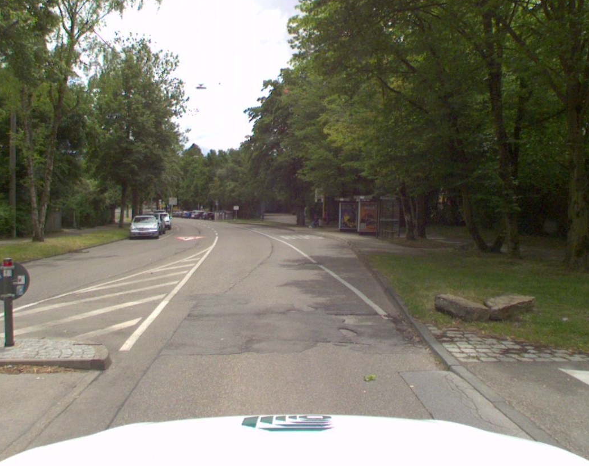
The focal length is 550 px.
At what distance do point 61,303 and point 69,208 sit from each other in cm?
3538

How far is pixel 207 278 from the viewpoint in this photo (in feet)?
42.4

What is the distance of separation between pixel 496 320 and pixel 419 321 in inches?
39.2

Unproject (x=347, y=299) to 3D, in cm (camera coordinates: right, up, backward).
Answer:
(90, -112, -962)

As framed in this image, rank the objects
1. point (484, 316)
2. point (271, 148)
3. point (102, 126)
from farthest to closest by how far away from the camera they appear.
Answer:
point (271, 148)
point (102, 126)
point (484, 316)

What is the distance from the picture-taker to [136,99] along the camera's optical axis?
125 ft

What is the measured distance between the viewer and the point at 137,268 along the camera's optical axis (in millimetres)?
15308

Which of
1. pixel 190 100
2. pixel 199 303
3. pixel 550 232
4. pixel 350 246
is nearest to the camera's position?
pixel 199 303

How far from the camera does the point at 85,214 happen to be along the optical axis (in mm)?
45822

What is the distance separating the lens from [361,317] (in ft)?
26.5

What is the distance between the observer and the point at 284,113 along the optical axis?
174 ft

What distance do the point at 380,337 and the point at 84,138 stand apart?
29468 mm

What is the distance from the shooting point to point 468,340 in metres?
6.45

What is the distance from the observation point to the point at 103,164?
3893 cm

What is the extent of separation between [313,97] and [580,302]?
119 ft

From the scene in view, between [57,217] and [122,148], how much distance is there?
640cm

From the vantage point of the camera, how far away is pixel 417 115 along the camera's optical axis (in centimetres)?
1848

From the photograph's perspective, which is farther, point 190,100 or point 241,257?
point 190,100

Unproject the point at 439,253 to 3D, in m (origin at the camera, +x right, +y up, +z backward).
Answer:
(5.43, -0.71, -20.97)

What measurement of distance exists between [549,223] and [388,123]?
15380 mm

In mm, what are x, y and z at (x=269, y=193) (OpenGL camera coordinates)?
(-2964, 4463, -61269)

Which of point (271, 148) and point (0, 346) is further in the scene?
point (271, 148)

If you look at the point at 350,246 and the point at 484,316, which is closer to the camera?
the point at 484,316
